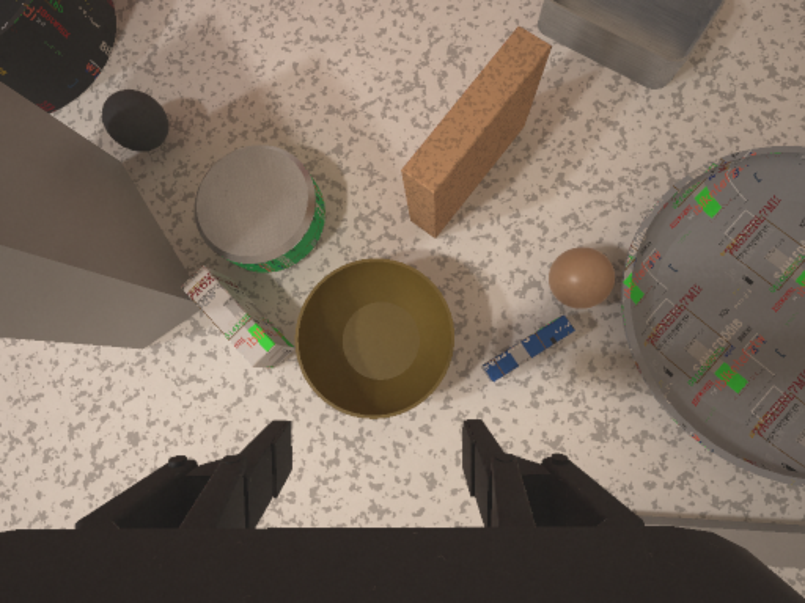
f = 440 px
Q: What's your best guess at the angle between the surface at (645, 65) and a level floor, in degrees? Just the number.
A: 90
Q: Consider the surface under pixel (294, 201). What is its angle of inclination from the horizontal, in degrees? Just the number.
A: 0
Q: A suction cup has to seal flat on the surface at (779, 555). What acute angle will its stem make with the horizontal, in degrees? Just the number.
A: 90
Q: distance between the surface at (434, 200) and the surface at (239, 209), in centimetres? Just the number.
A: 13.6
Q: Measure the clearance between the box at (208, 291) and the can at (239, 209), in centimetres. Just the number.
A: 1.1
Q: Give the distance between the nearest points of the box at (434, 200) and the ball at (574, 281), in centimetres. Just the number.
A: 7.5
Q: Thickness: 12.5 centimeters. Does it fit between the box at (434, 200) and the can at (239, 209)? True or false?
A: false
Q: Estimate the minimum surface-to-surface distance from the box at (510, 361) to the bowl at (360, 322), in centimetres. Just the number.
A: 2.6
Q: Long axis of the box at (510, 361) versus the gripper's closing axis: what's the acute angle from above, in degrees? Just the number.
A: 31
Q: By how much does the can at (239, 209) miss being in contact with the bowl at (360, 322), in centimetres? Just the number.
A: 3.5
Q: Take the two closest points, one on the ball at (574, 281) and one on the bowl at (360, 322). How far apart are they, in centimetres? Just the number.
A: 7.1
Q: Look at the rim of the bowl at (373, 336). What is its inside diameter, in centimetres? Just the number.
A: 9.3
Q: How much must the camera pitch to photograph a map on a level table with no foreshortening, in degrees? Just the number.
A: 10
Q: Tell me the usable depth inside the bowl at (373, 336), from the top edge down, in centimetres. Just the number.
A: 3.3
